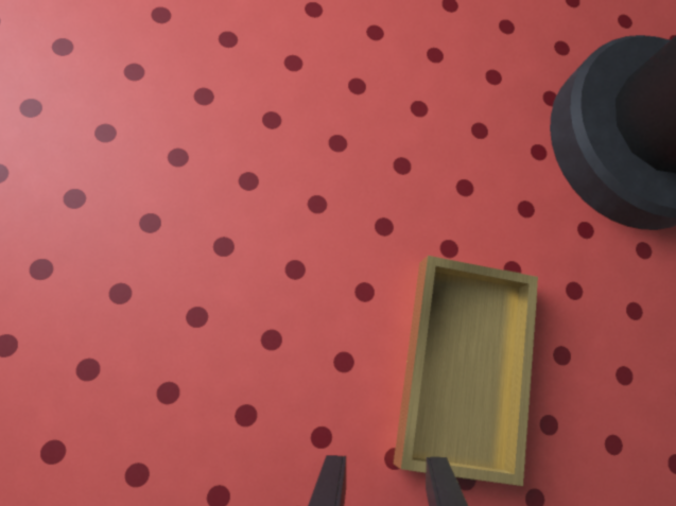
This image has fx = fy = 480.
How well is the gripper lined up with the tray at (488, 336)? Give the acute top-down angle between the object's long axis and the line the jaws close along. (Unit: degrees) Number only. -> 82
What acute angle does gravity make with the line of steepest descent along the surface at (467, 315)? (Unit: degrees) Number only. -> 90
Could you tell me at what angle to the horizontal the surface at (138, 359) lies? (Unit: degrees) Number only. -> 0
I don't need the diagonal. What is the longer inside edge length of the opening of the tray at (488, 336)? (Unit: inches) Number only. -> 3
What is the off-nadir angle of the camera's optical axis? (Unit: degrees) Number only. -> 17
